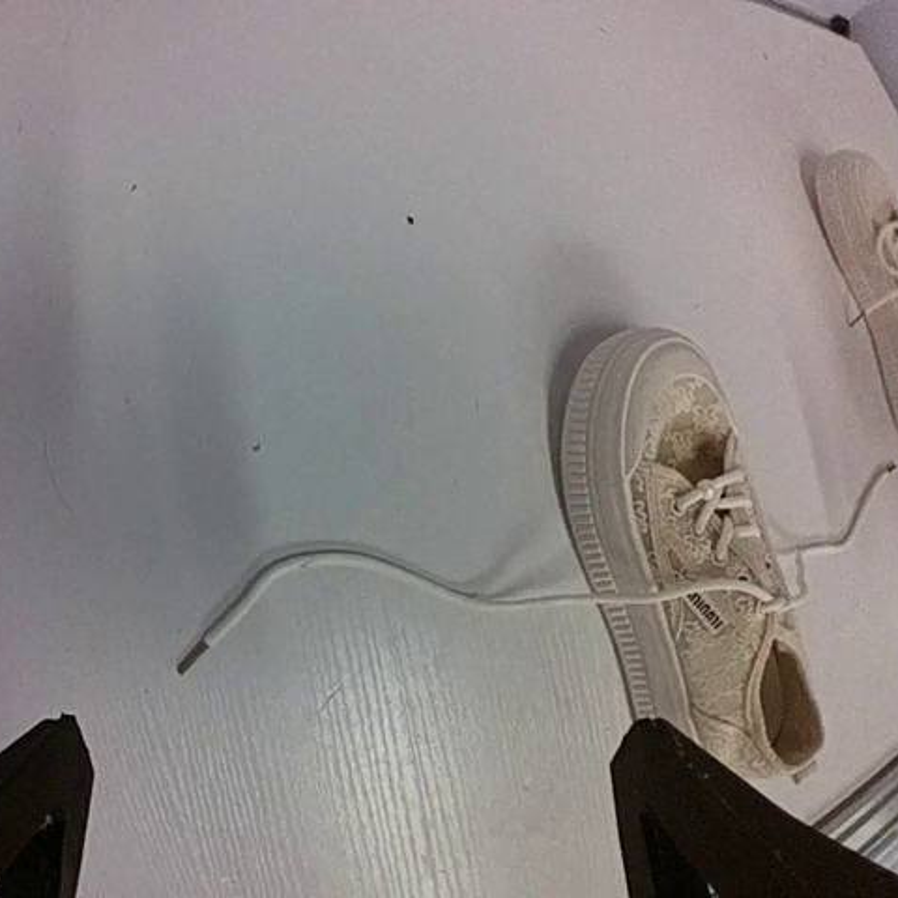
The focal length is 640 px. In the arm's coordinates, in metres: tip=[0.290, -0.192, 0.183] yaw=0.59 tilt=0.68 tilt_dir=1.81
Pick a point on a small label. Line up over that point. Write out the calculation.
Small label: at (698, 603)
Going straight down, the gripper lands at: (249, 631)
Error right in the image ≈ 0.189 m
Error up in the image ≈ 0.007 m
Image right, in the arm's axes = (cos(yaw), sin(yaw)) = (cos(0.59), sin(0.59)) = (0.831, 0.556)
Image up, in the arm's axes = (-sin(yaw), cos(yaw)) = (-0.556, 0.831)
Move = error right × image right + error up × image up = 0.189 × (0.831, 0.556) + 0.007 × (-0.556, 0.831) = (0.153, 0.111) m
Goal = tip + move = (0.290, -0.192) + (0.153, 0.111) = (0.443, -0.081) m
Length of the move = √(0.153² + 0.111²) = 0.189 m
Already lined up (within 0.02 m)? 0.189 ≥ 0.02, so no
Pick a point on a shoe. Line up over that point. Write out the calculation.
Shoe: at (665, 515)
Going straight down, the gripper lands at: (249, 631)
Error right in the image ≈ 0.179 m
Error up in the image ≈ 0.048 m
Image right, in the arm's axes = (cos(yaw), sin(yaw)) = (cos(0.59), sin(0.59)) = (0.831, 0.556)
Image up, in the arm's axes = (-sin(yaw), cos(yaw)) = (-0.556, 0.831)
Move = error right × image right + error up × image up = 0.179 × (0.831, 0.556) + 0.048 × (-0.556, 0.831) = (0.122, 0.139) m
Goal = tip + move = (0.290, -0.192) + (0.122, 0.139) = (0.412, -0.053) m
Length of the move = √(0.122² + 0.139²) = 0.185 m
Already lined up (within 0.02 m)? 0.185 ≥ 0.02, so no
